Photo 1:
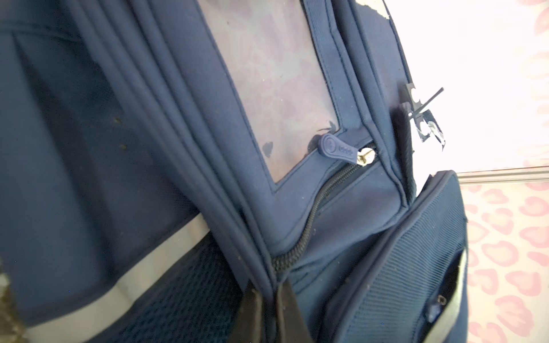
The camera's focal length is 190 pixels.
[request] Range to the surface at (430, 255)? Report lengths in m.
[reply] 0.160 metres, roughly.
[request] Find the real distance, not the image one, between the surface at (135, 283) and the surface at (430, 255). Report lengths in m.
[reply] Looks like 0.208 metres.
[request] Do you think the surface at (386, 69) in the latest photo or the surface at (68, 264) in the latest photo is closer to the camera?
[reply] Looks like the surface at (68, 264) in the latest photo.
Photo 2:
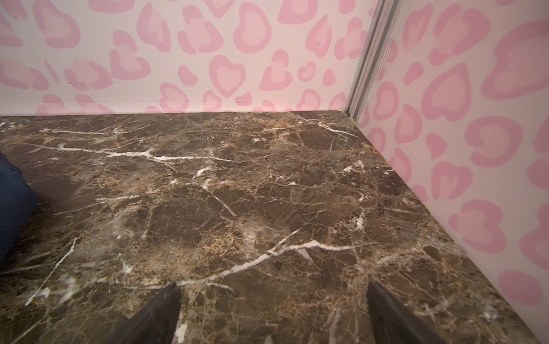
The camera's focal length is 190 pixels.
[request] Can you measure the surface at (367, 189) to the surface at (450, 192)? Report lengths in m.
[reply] My estimate is 0.131 metres.
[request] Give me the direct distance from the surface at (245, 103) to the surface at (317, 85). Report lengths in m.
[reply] Close to 0.167 metres.
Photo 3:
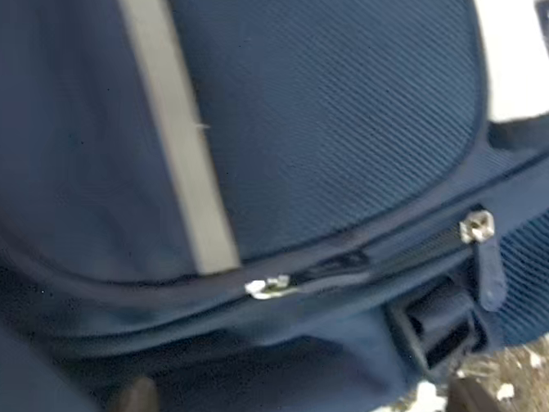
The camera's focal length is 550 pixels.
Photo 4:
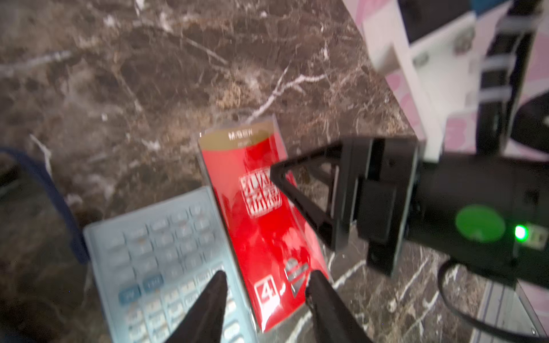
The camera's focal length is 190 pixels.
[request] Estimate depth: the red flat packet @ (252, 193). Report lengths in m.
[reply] Maybe 0.176 metres.
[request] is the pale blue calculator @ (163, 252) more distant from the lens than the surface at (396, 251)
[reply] yes
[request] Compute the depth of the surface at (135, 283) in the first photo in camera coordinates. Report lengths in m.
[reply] It's roughly 0.075 metres from the lens.
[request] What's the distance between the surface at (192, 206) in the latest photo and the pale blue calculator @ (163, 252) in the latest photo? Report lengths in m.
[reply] Straight line: 0.034 metres.
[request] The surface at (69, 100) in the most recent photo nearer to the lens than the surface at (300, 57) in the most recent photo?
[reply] yes
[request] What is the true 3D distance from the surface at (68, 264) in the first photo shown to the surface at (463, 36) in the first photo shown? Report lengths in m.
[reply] My estimate is 0.593 metres.
